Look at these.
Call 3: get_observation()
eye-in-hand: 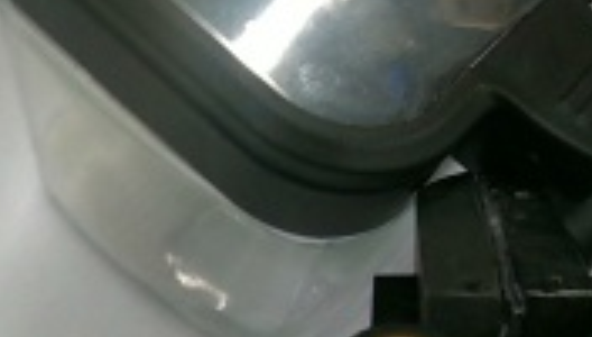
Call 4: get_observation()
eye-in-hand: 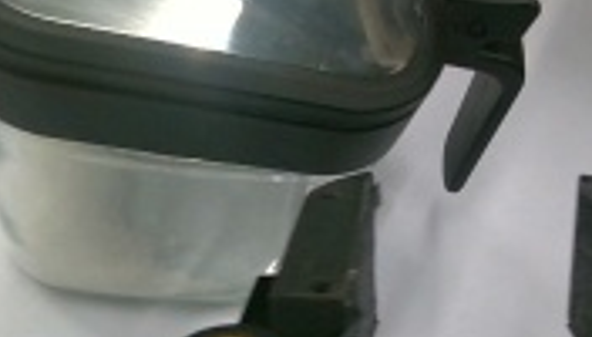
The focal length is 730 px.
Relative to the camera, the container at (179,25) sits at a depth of 10.8 centimetres.
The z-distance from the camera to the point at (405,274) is 19.4 centimetres.
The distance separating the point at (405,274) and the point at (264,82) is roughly 10.0 centimetres.
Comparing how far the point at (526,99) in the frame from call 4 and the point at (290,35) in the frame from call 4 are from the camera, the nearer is the point at (290,35) in the frame from call 4.
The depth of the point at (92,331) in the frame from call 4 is 17.0 centimetres.
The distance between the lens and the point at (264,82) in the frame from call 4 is 10.8 centimetres.
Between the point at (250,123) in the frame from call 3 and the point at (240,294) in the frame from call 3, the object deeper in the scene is the point at (240,294) in the frame from call 3.
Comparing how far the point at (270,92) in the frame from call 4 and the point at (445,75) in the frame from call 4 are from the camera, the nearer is the point at (270,92) in the frame from call 4.
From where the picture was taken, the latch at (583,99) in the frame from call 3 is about 8.6 centimetres away.
